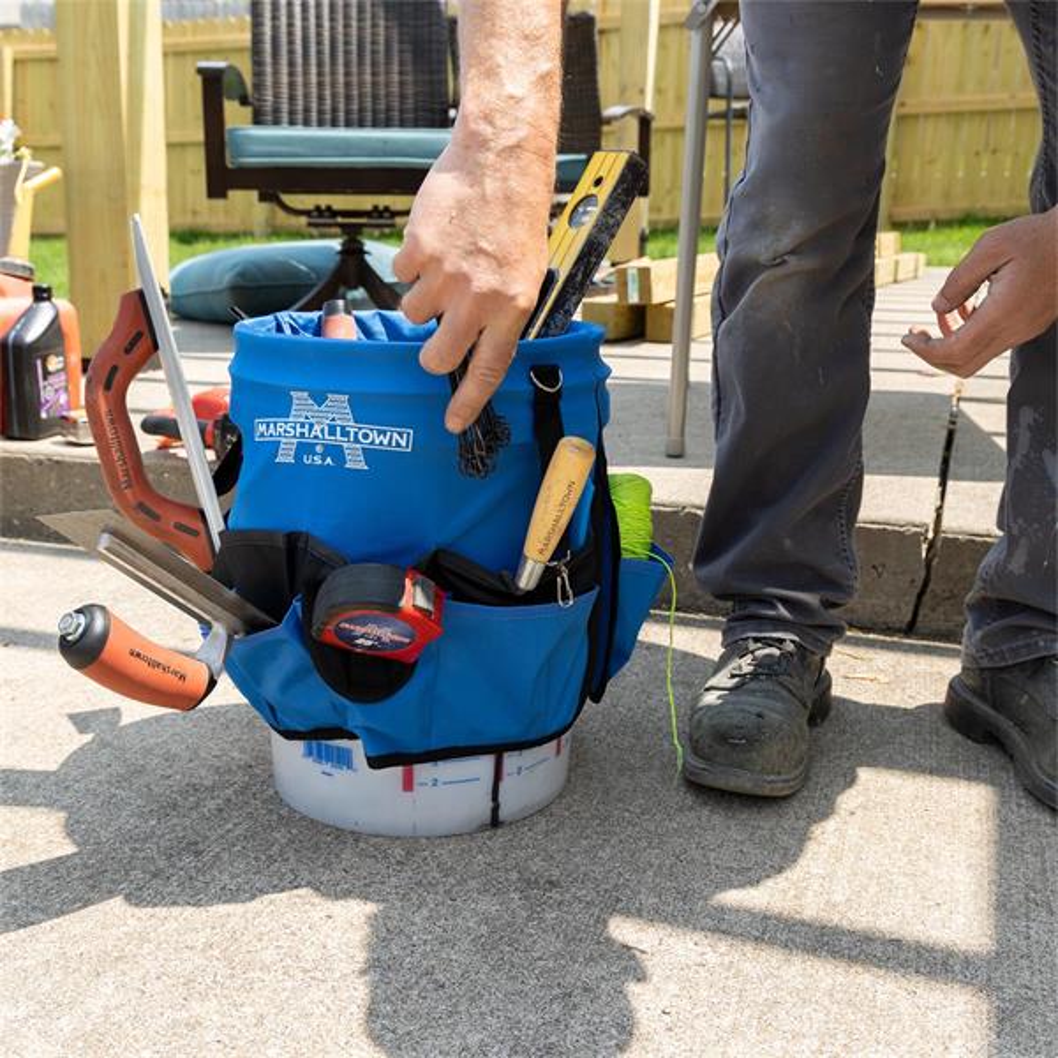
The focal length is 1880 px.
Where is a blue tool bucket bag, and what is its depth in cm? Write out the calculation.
Location: (431, 521)
Edges: (272, 316), (551, 739)
Apparent span = √((551 - 272)² + (739 - 316)²) = 507 px
Physical span ≈ 39.0 cm
Distance = focal length · physical span / apparent span = 1880 · 39.0 / 507 = 144.6 cm
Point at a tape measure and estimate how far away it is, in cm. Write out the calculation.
Location: (378, 610)
Edges: (312, 607), (439, 614)
Apparent span = √((439 - 312)² + (614 - 607)²) = 127 px
Physical span ≈ 9.3 cm
Distance = focal length · physical span / apparent span = 1880 · 9.3 / 127 = 137.7 cm
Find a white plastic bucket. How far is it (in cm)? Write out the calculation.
Location: (417, 789)
Edges: (275, 785), (561, 789)
Apparent span = √((561 - 275)² + (789 - 785)²) = 286 px
Physical span ≈ 23.1 cm
Distance = focal length · physical span / apparent span = 1880 · 23.1 / 286 = 151.8 cm
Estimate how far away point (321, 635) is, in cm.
139.4
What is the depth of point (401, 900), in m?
1.434
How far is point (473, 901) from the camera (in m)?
1.434
